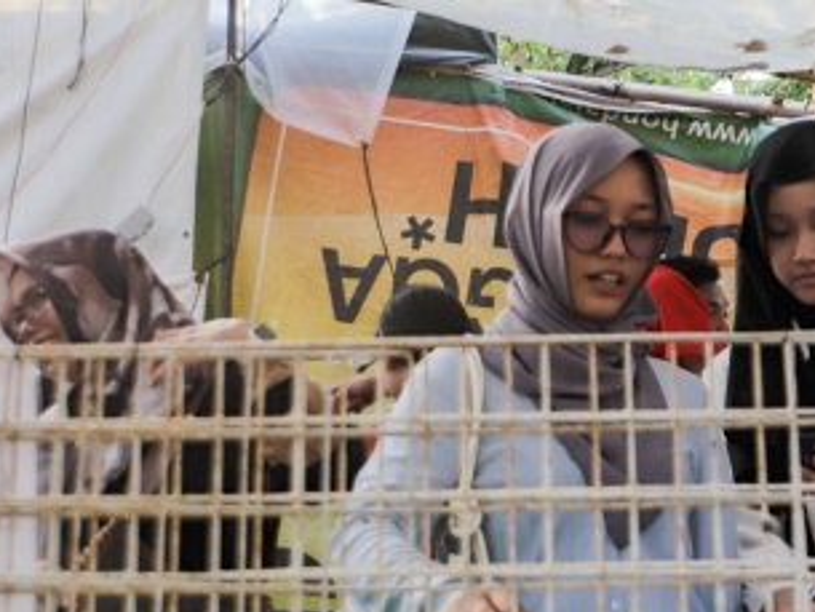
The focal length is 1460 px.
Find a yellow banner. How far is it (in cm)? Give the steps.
Location: (442, 201)
Edges: (239, 249), (757, 137)
Span in pixels = sqrt((757 - 239)^2 + (249 - 137)^2) = 530 px
Actual span ≈ 148.3 cm
Depth = focal length * actual span / span in pixels = 1460 * 148.3 / 530 = 408.5 cm
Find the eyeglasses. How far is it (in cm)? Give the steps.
Location: (605, 231)
Edges: (562, 228), (666, 241)
Span in pixels = sqrt((666 - 562)^2 + (241 - 228)^2) = 105 px
Actual span ≈ 15.1 cm
Depth = focal length * actual span / span in pixels = 1460 * 15.1 / 105 = 210.0 cm
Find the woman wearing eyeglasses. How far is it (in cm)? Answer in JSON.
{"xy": [562, 466], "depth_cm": 171.3}
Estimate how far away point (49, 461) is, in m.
1.427
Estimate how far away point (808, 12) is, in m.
3.194
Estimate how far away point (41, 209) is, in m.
3.413
